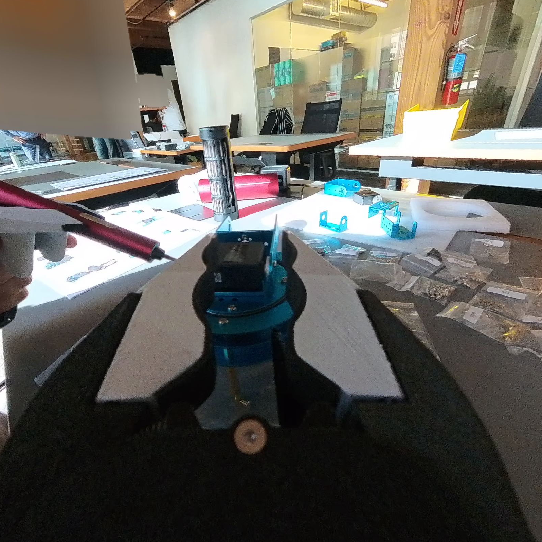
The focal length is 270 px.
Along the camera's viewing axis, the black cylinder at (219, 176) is 20.6 in out.
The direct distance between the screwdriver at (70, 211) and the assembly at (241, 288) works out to 6.2 in.
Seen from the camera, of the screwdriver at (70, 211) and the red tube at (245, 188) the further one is the red tube.
